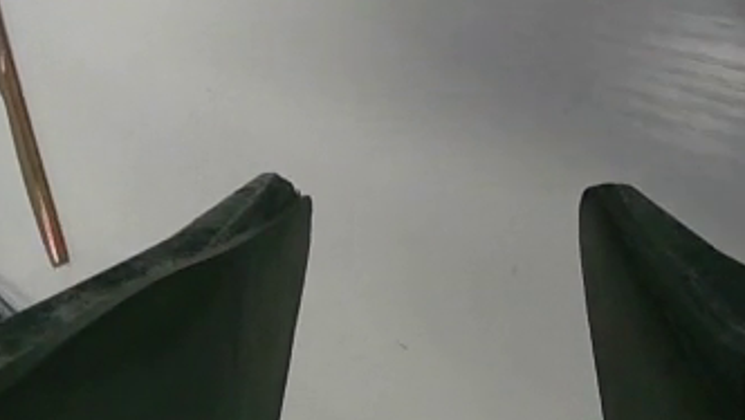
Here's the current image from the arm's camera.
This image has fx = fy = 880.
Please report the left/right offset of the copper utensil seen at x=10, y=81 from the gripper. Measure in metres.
0.230m left.
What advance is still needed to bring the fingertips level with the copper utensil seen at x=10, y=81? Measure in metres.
The copper utensil seen at x=10, y=81: 0.212m.
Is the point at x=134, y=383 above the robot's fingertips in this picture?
No.
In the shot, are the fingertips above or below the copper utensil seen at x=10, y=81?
The fingertips appear below the copper utensil seen at x=10, y=81 in the shot.
